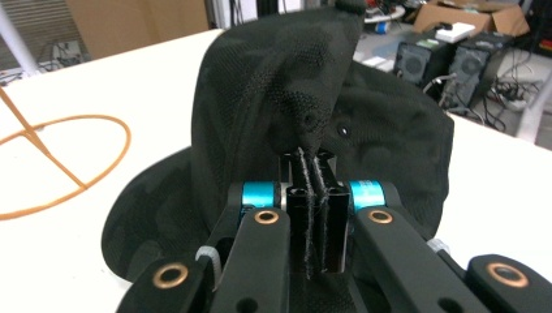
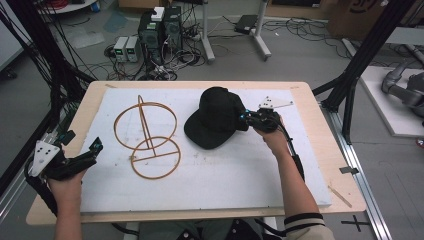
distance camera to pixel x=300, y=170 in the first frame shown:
9.7 cm
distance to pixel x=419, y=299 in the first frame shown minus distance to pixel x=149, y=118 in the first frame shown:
-29.0 cm
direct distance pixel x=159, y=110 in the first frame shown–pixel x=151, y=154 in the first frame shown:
9.0 cm
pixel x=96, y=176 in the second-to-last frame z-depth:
26.0 cm
